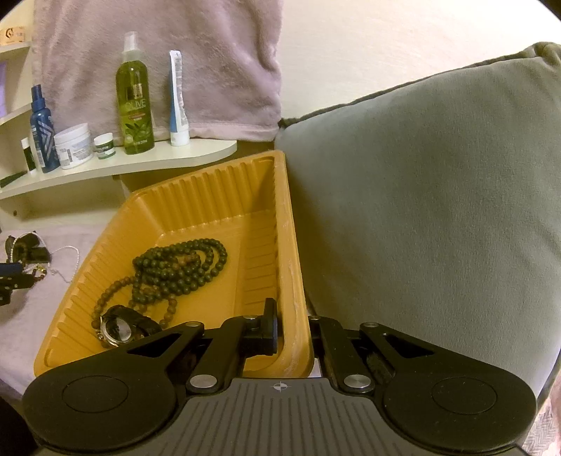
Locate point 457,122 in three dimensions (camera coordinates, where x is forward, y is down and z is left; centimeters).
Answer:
(12.4, -7.5, -11.0)

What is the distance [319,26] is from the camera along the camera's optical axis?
0.303 metres

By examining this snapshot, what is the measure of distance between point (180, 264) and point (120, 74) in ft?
0.872

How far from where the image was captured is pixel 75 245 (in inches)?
11.77

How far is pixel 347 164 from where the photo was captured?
0.653 ft

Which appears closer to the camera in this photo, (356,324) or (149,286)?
(356,324)

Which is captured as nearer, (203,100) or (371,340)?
(371,340)

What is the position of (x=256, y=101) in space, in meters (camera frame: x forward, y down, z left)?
(0.333, -0.202, 0.034)

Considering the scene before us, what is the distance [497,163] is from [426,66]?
39.7 cm

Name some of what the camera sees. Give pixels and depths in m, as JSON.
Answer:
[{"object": "grey cushion", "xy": [438, 210], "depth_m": 0.137}]

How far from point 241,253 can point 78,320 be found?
6.54 inches

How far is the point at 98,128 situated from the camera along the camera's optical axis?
1.026 ft

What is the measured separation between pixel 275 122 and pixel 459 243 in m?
0.314

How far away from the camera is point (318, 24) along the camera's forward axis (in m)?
0.301

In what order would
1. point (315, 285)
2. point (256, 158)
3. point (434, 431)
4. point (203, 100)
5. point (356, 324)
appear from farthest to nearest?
point (203, 100) → point (256, 158) → point (315, 285) → point (356, 324) → point (434, 431)

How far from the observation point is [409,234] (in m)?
0.154

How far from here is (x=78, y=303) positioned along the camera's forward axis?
15.9 cm

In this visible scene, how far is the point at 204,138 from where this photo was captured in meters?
0.355
